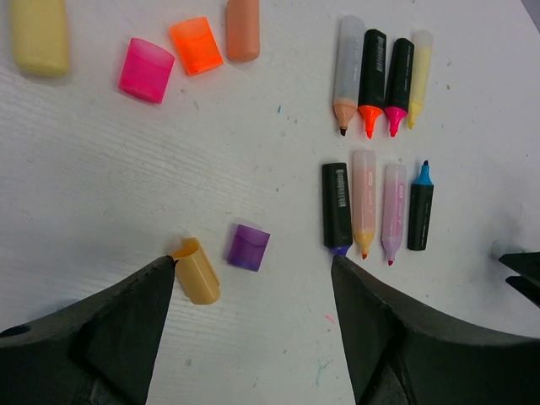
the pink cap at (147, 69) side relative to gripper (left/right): left
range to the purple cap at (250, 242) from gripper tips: 9.2 centimetres
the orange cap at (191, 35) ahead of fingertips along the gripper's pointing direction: 13.7 centimetres
